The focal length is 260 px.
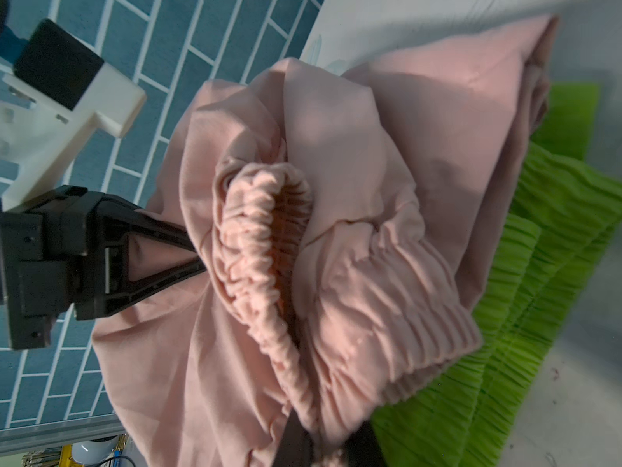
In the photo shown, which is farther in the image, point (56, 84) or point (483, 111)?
point (56, 84)

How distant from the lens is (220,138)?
11.5 centimetres

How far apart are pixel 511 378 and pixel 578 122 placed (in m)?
0.116

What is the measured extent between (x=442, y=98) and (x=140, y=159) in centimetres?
43.9

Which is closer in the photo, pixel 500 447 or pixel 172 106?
pixel 500 447

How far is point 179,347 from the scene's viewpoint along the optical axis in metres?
0.169

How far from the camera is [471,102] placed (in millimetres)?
93

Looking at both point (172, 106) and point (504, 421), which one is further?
point (172, 106)

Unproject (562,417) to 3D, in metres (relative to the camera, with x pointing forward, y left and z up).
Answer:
(0.103, -0.107, -0.073)

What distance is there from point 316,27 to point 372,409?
43.3 cm

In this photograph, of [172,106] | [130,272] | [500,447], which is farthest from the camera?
[172,106]

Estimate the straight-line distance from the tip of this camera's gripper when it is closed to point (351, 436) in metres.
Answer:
0.028

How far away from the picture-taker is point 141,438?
15.3 centimetres

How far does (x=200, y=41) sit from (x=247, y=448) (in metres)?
0.436

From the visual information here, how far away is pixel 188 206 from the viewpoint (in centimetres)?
11.2

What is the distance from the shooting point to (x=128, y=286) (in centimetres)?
15.4

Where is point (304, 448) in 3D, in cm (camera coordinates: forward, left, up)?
(6.3, 0.2, -4.9)

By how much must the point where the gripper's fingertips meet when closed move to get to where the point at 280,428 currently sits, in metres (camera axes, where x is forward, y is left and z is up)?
(0.001, 0.015, -0.013)

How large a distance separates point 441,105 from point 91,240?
171 mm

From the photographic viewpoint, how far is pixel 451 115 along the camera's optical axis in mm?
96

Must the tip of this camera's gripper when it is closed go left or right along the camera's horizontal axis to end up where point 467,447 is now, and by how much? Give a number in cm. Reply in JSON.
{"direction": "right", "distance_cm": 7.3}

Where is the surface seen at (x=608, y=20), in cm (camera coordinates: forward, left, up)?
(12.2, -14.3, 9.6)

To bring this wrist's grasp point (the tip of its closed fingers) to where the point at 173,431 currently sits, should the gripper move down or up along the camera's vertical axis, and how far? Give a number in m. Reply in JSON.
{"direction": "down", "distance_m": 0.055}

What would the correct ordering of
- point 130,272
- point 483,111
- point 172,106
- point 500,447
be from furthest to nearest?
point 172,106 > point 130,272 > point 500,447 > point 483,111

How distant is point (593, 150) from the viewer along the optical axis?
11.4 cm

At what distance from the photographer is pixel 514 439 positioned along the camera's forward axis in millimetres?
113

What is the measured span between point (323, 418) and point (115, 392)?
6.12 inches
